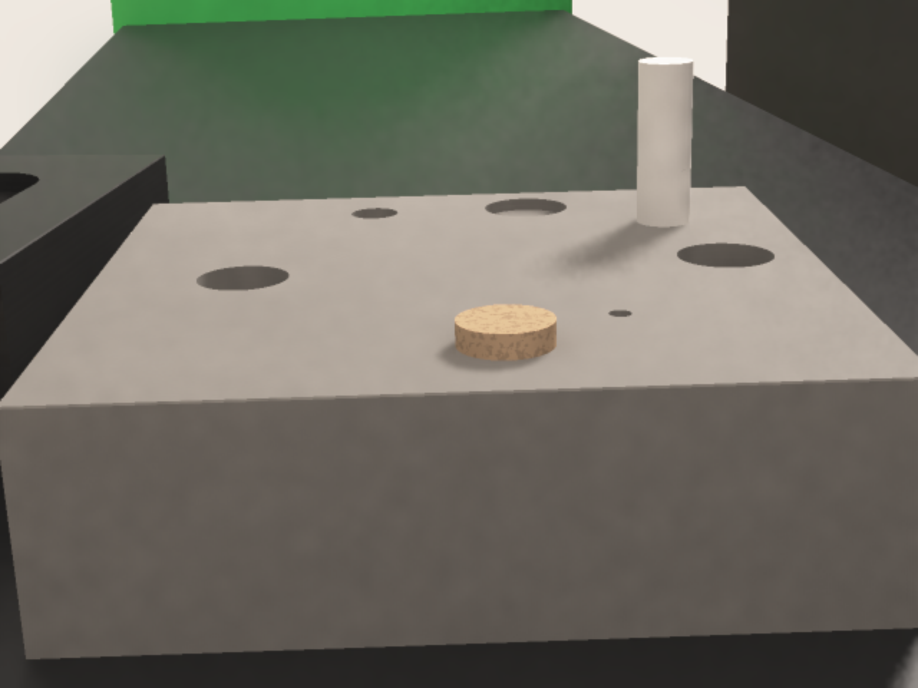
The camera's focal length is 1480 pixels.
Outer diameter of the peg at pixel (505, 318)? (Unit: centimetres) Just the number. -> 2.5
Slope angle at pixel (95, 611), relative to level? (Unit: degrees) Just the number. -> 90
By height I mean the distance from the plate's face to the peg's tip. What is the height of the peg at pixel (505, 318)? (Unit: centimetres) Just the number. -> 0.7
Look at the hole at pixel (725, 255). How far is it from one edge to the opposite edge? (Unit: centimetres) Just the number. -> 2.9
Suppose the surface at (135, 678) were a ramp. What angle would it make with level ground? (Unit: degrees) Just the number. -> 0
